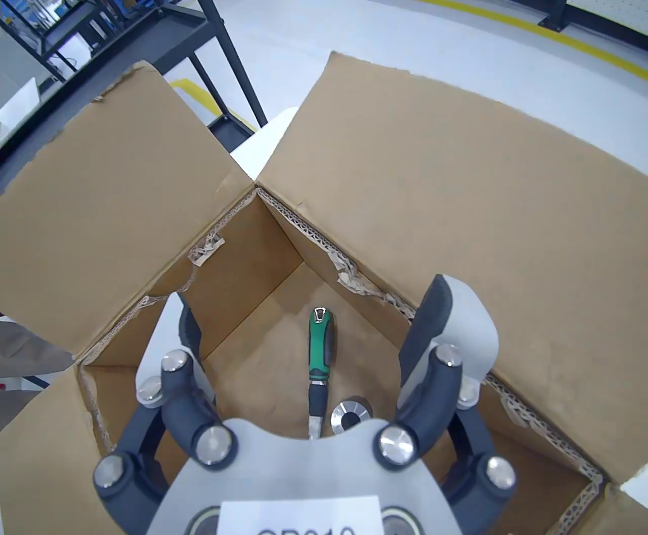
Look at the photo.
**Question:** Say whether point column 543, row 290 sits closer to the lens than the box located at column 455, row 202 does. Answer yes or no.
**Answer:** yes

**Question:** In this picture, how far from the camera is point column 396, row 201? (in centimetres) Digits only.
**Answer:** 14.6

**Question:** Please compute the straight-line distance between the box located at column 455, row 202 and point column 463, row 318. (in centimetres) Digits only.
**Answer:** 7.9

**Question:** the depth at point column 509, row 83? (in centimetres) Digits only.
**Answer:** 108.2

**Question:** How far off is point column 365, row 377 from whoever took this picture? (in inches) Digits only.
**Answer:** 10.9

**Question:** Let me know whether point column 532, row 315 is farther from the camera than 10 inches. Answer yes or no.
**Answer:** no

